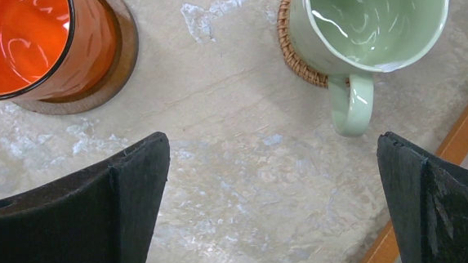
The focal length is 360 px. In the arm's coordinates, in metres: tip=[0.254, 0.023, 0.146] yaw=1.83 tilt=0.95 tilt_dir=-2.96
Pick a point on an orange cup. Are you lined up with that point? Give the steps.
Orange cup: pixel (21, 39)
Spot straight below the gripper: (256, 131)
Offset right in the picture ≈ -0.170 m
Offset up in the picture ≈ 0.067 m
Picture right, in the arm's axes = (cos(yaw), sin(yaw)) = (cos(1.83), sin(1.83)) = (-0.256, 0.967)
Picture up, in the arm's axes = (-sin(yaw), cos(yaw)) = (-0.967, -0.256)
Move = offset right × picture right + offset up × picture up = -0.170 × (-0.256, 0.967) + 0.067 × (-0.967, -0.256) = (-0.021, -0.182) m
Goal = tip + move = (0.254, 0.023) + (-0.021, -0.182) = (0.233, -0.159) m
Distance to move = √((-0.021)² + (-0.182)²) = 0.183 m
Lined up (within 0.02 m)? 0.183 ≥ 0.02, so no
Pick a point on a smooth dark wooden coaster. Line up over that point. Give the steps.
Smooth dark wooden coaster: pixel (78, 103)
Spot straight below the gripper: (256, 131)
Offset right in the picture ≈ -0.133 m
Offset up in the picture ≈ 0.022 m
Picture right, in the arm's axes = (cos(yaw), sin(yaw)) = (cos(1.83), sin(1.83)) = (-0.256, 0.967)
Picture up, in the arm's axes = (-sin(yaw), cos(yaw)) = (-0.967, -0.256)
Move = offset right × picture right + offset up × picture up = -0.133 × (-0.256, 0.967) + 0.022 × (-0.967, -0.256) = (0.013, -0.134) m
Goal = tip + move = (0.254, 0.023) + (0.013, -0.134) = (0.267, -0.111) m
Distance to move = √(0.013² + (-0.134)²) = 0.135 m
Lined up before the move (within 0.02 m)? 0.135 ≥ 0.02, so no
